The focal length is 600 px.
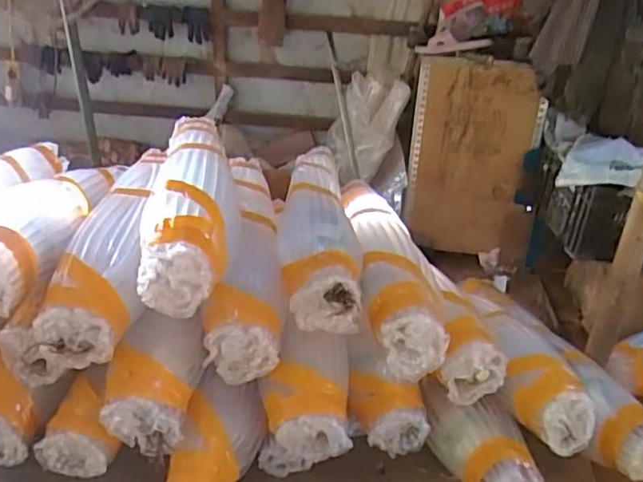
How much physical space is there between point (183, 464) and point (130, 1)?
1442mm

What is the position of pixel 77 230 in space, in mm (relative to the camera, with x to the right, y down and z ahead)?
(-497, -22, 1238)

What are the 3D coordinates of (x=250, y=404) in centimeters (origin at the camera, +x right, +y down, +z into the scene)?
(-14.5, 33.5, 123.6)

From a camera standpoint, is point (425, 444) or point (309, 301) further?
point (425, 444)

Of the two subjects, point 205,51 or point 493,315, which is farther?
point 205,51

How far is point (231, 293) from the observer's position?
1209 mm

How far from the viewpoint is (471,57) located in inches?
68.20

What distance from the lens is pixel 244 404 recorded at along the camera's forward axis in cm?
123.9

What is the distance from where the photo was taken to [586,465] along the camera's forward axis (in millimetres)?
1271

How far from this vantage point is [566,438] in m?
1.15

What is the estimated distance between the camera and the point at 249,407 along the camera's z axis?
1.24 m

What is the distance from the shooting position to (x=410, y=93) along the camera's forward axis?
193.2 centimetres

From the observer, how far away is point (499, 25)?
6.168 ft

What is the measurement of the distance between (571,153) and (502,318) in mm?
572

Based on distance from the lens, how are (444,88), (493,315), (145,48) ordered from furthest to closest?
(145,48) → (444,88) → (493,315)

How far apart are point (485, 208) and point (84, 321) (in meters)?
1.33

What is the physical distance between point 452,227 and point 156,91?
1148 millimetres

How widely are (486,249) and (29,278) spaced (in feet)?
4.69

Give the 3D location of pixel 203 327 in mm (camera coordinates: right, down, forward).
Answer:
(-234, 172, 1199)

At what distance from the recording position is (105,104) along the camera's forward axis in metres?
2.21

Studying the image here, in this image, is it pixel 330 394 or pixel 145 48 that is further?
pixel 145 48

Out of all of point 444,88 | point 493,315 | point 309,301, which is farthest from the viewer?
point 444,88

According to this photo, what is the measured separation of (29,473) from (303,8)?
1628 mm
